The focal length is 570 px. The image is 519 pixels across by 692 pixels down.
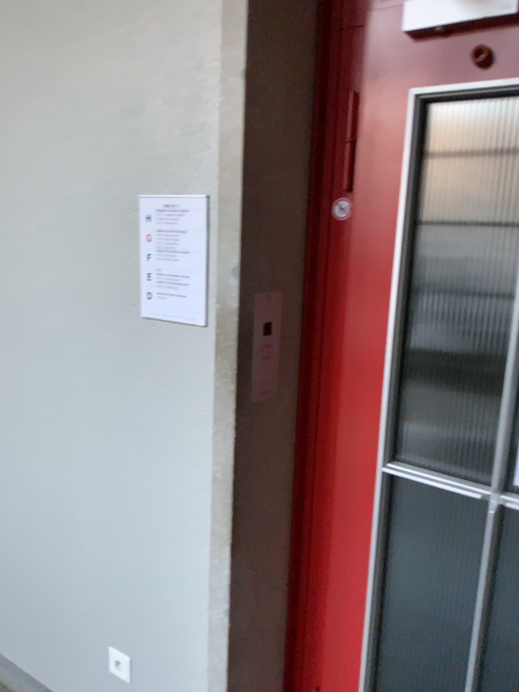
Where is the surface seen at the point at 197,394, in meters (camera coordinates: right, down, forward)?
(-0.15, 0.14, 1.41)

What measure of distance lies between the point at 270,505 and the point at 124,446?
444 millimetres

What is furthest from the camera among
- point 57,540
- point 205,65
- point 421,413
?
point 421,413

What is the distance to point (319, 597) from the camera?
5.23 feet

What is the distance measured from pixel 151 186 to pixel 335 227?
0.46 metres

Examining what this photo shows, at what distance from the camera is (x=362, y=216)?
4.49ft

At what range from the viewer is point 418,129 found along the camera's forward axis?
130 cm

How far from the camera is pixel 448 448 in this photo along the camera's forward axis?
148 inches

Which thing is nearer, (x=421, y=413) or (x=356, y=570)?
(x=356, y=570)

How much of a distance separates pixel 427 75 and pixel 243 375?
30.3 inches

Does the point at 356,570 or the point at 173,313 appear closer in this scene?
the point at 173,313

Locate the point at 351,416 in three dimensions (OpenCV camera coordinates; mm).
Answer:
(236, 198, 1450)

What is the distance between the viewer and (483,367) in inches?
143

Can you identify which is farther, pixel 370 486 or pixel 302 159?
pixel 370 486

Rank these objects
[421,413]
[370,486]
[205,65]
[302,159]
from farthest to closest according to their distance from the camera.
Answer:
1. [421,413]
2. [370,486]
3. [302,159]
4. [205,65]

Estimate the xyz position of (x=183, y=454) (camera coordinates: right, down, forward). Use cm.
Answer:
(-19, 29, 145)

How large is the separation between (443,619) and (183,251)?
12.2ft

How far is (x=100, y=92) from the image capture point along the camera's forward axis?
1447 millimetres

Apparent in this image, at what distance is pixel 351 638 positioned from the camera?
1.53m

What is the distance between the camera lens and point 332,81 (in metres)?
1.33

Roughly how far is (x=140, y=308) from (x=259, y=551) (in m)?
0.69

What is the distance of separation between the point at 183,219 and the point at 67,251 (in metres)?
0.45

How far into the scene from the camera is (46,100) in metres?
1.58
